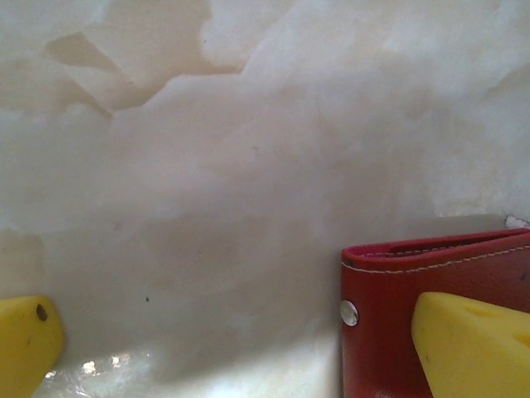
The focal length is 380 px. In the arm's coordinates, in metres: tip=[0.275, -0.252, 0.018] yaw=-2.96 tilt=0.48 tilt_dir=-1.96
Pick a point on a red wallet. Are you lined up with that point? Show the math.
Red wallet: pixel (489, 267)
Going straight down, the gripper lands at: (222, 299)
Gap right in the image ≈ 0.069 m
Gap up in the image ≈ 0.010 m
Image right, in the arm's axes = (cos(yaw), sin(yaw)) = (cos(-2.96), sin(-2.96)) = (-0.984, -0.181)
Image up, in the arm's axes = (-sin(yaw), cos(yaw)) = (0.181, -0.984)
Move = gap right × image right + gap up × image up = 0.069 × (-0.984, -0.181) + 0.010 × (0.181, -0.984) = (-0.066, -0.022) m
Target = tip + move = (0.275, -0.252) + (-0.066, -0.022) = (0.209, -0.274) m
Length of the move = √((-0.066)² + (-0.022)²) = 0.070 m
Lined up (within 0.02 m)? 0.070 ≥ 0.02, so no
